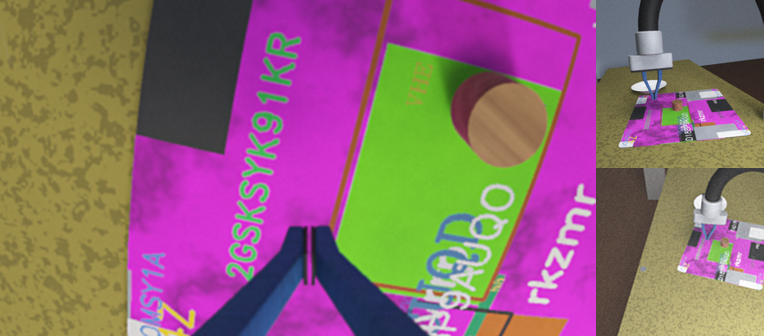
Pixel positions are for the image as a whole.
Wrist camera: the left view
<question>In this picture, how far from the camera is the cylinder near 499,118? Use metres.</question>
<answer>0.159 metres.</answer>
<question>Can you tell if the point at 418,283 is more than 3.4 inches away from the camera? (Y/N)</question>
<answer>Y.</answer>
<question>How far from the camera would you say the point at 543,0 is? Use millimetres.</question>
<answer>166 millimetres.</answer>
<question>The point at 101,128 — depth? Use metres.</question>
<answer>0.201 metres.</answer>
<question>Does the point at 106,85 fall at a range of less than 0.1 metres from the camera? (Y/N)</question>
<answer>N.</answer>
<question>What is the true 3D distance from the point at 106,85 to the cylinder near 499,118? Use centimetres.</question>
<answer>16.6 centimetres.</answer>
